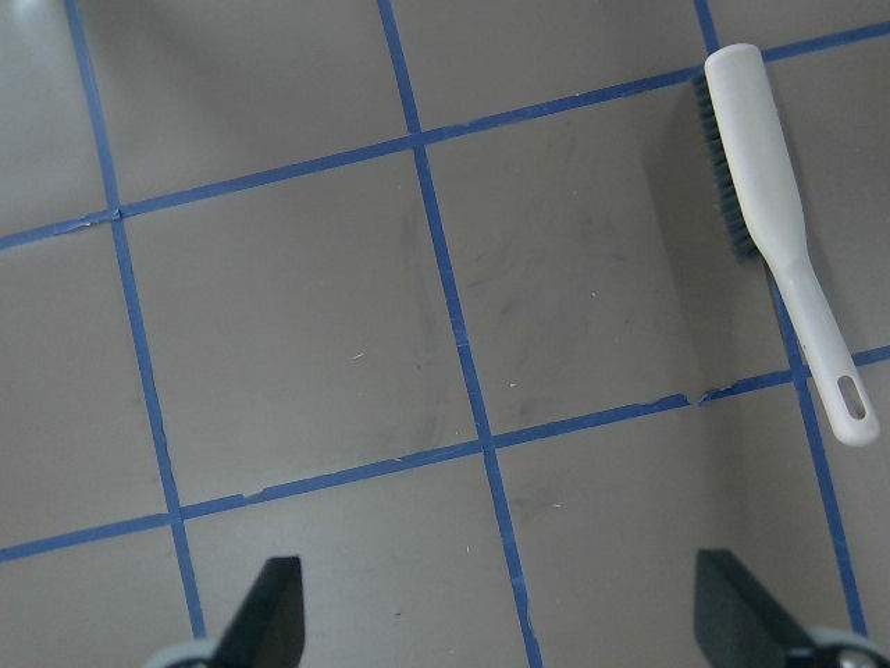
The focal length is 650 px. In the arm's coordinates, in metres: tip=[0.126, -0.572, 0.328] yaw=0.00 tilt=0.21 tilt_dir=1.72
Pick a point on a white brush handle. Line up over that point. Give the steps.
White brush handle: pixel (746, 114)
Going straight down, the gripper lands at: (483, 456)
Gap right in the image ~ 0.181 m
Gap up in the image ~ 0.230 m
Image right, in the arm's axes = (cos(yaw), sin(yaw)) = (cos(0.00), sin(0.00)) = (1.000, 0.000)
Image up, in the arm's axes = (-sin(yaw), cos(yaw)) = (0.000, 1.000)
Move = gap right * image right + gap up * image up = 0.181 * (1.000, 0.000) + 0.230 * (0.000, 1.000) = (0.181, 0.230) m
Target = tip + move = (0.126, -0.572) + (0.181, 0.230) = (0.307, -0.342) m
Length of the move = sqrt(0.181**2 + 0.230**2) = 0.293 m
Lined up to begin with (within 0.02 m)? 0.293 >= 0.02, so no
